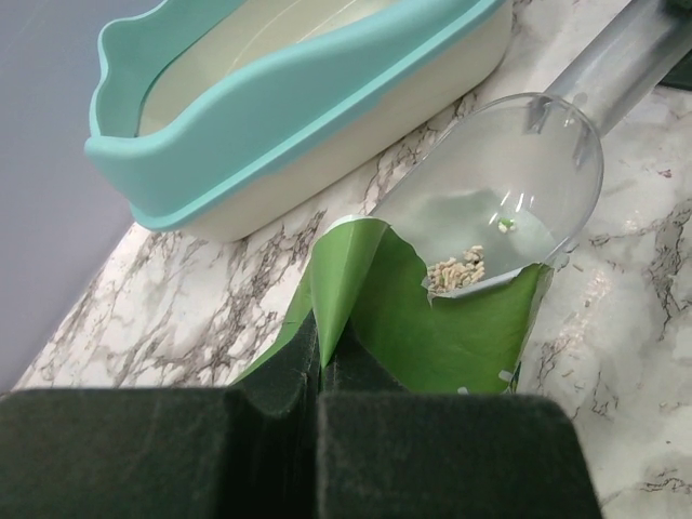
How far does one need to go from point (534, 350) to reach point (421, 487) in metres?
0.308

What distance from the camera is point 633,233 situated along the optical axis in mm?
305

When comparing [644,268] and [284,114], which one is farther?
[284,114]

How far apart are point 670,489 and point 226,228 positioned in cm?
42.6

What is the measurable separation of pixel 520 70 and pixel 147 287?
515 millimetres

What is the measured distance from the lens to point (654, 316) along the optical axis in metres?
0.278

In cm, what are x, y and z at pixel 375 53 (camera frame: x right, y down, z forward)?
(2.2, -17.7, 35.2)

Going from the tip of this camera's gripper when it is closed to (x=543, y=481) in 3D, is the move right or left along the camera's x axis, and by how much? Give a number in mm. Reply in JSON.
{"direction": "right", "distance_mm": 20}

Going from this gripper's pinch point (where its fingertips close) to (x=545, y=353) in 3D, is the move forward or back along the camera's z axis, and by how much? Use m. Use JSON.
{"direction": "forward", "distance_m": 0.152}

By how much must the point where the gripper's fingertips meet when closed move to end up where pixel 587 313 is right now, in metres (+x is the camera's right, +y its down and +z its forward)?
(0.176, 0.016, 0.149)

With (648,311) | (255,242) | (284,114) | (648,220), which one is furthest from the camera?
(255,242)

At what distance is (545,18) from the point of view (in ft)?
1.392

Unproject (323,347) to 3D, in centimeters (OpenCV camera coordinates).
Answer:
(-0.6, 2.0, 10.4)

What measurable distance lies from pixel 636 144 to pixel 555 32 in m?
0.158

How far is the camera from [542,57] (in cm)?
40.6

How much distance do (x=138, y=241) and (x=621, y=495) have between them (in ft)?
2.055

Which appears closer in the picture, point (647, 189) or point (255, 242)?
point (647, 189)

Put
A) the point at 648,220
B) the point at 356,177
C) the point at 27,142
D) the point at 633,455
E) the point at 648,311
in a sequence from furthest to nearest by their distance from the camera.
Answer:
1. the point at 27,142
2. the point at 356,177
3. the point at 648,220
4. the point at 648,311
5. the point at 633,455

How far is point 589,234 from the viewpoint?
320mm

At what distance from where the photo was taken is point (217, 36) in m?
0.585

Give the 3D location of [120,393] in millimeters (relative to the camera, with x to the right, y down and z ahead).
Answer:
(-19, 11, 35)

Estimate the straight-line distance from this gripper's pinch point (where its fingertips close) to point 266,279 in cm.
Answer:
32.6

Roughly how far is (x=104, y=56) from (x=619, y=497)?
65.4cm

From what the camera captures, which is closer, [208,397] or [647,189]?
[208,397]

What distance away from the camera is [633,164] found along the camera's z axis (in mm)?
324

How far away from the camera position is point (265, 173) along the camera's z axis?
399mm

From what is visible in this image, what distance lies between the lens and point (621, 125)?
13.50 inches
